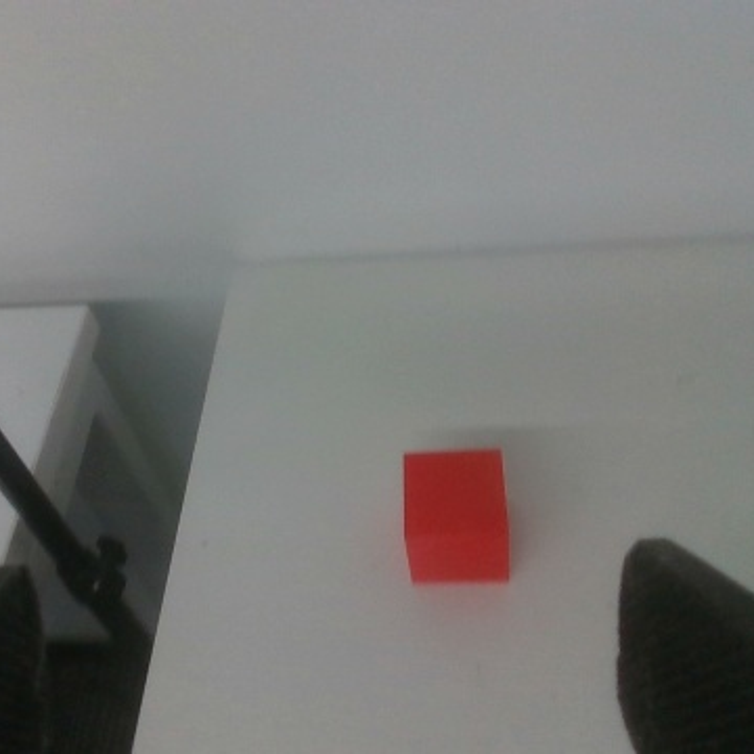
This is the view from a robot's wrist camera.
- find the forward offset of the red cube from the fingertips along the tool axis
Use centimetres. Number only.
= 28.9
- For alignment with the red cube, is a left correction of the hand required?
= nope
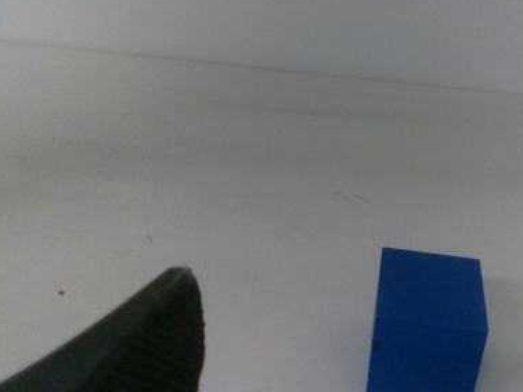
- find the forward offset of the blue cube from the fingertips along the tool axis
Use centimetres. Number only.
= 12.1
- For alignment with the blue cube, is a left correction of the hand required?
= nope
